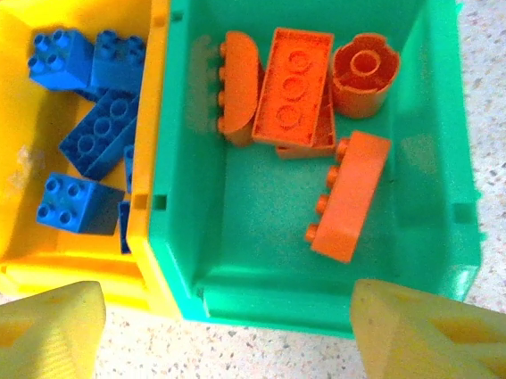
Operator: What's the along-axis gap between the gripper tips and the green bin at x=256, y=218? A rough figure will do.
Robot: 107 millimetres.
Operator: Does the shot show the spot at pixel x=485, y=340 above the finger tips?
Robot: Nope.
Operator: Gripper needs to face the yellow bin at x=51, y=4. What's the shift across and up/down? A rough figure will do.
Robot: 100 millimetres to the left and 69 millimetres up.
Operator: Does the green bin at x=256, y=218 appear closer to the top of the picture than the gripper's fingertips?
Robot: Yep.
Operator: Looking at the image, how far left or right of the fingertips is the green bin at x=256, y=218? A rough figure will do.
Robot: 19 millimetres to the right.
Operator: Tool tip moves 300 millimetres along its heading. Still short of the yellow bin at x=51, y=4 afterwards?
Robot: Nope.
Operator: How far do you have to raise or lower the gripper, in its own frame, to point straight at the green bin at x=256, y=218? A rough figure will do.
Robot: 48 millimetres down.
